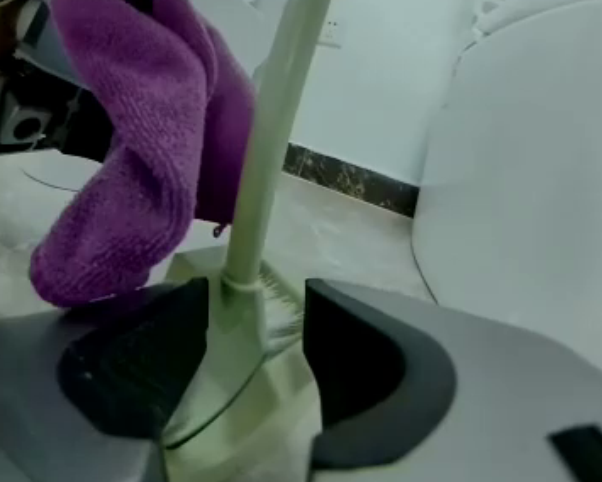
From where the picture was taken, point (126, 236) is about six centimetres away.
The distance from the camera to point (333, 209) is sixty-five centimetres.
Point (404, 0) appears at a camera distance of fifty-one centimetres.
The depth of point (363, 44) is fifty-nine centimetres.
